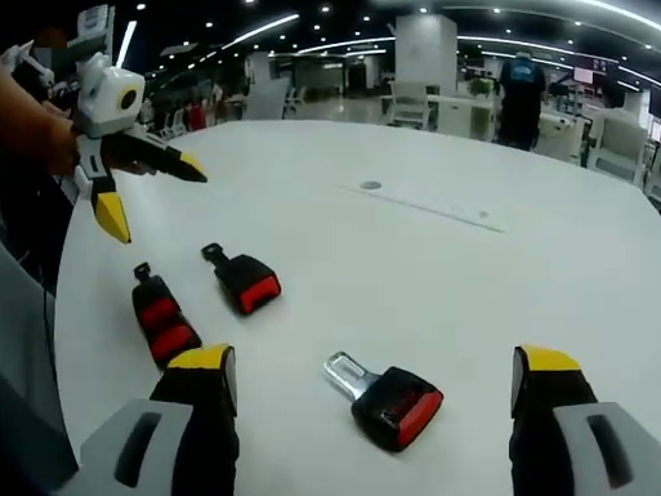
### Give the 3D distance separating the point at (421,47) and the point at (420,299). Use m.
About 4.835m.

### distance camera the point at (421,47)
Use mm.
About 3442mm.

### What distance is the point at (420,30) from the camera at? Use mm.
About 3292mm.

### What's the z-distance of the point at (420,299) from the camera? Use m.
About 0.271m.

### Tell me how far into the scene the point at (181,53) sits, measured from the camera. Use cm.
About 370.7cm.

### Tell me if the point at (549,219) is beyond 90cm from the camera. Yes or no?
No.

